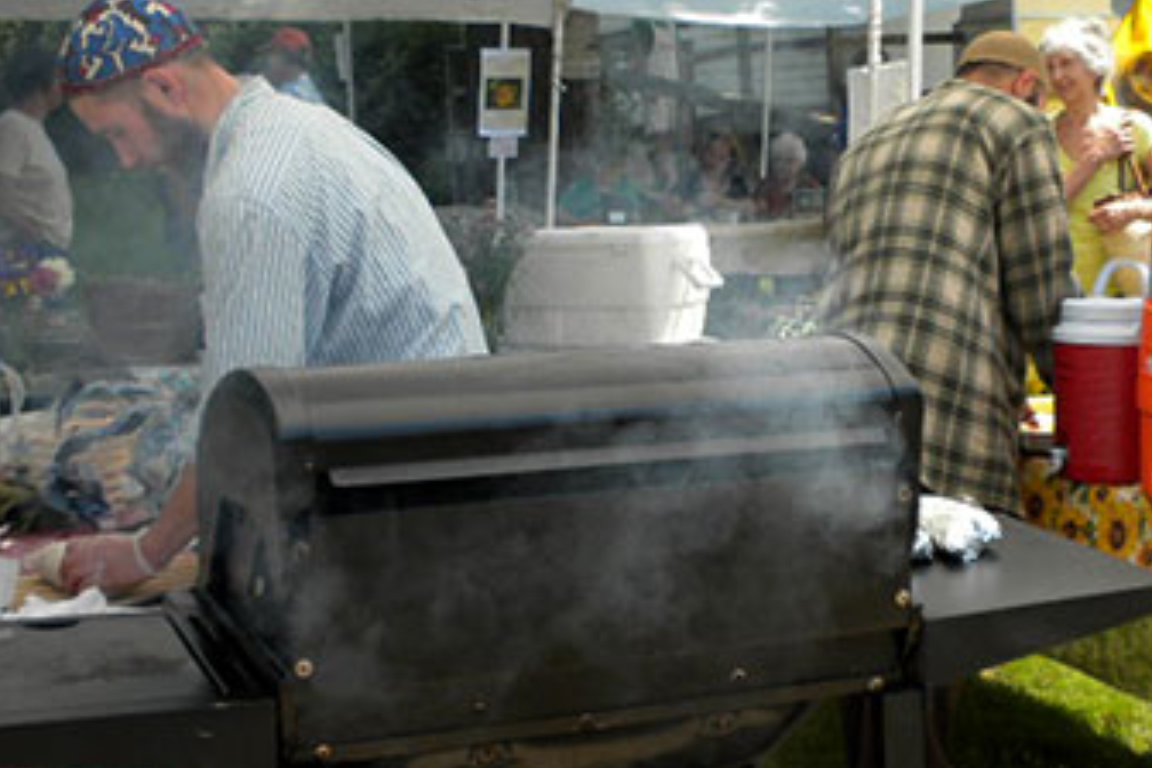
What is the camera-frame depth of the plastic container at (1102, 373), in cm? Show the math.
Edges: (1108, 261), (1102, 487)
Real size across the line of sight ≈ 40.5 cm
Size in pixels = √((1108 - 1102)² + (487 - 261)²) = 226 px
Focal length ≈ 1840 px
Distance = focal length × real size / size in pixels = 1840 × 40.5 / 226 = 329.7 cm
